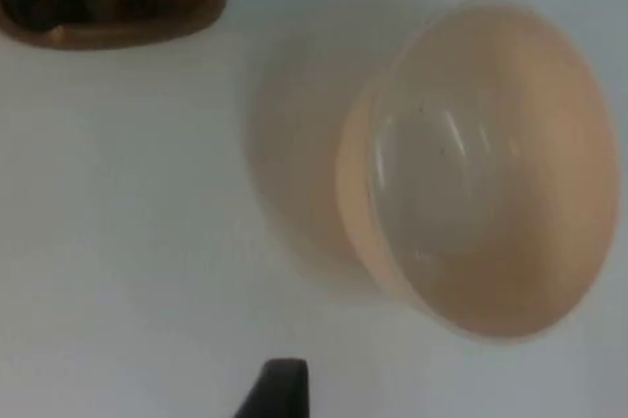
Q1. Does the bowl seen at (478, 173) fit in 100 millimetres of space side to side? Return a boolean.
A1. false

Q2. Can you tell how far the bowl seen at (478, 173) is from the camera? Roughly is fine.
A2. about 41 centimetres

